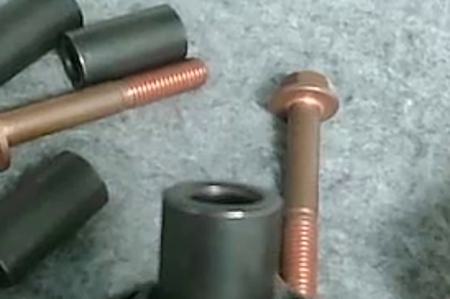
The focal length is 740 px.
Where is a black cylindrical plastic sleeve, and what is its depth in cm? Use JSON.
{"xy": [5, 41], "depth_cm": 19.7}
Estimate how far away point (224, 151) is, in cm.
21.2
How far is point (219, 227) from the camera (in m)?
0.110
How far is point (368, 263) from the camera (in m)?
0.204
